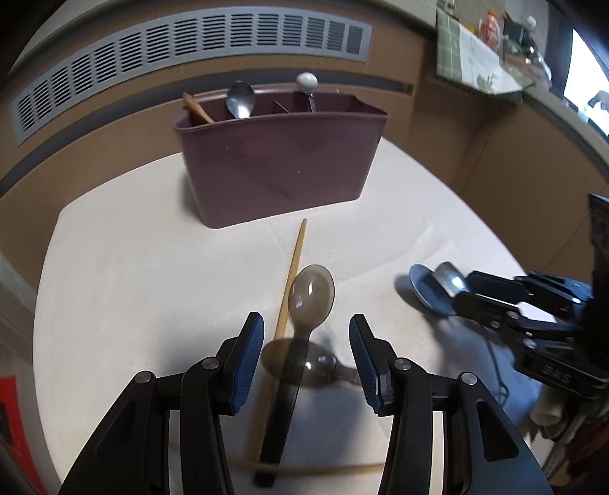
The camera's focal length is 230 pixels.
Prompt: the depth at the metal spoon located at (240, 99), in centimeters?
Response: approximately 18 centimeters

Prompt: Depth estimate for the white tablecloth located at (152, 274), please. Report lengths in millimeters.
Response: approximately 175 millimeters

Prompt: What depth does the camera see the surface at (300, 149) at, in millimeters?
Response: approximately 179 millimeters

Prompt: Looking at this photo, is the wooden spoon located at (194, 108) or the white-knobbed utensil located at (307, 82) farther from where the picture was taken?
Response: the white-knobbed utensil

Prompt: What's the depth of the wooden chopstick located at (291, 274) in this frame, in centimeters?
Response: approximately 19 centimeters

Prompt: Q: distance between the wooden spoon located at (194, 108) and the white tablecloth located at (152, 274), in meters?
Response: approximately 0.15 meters

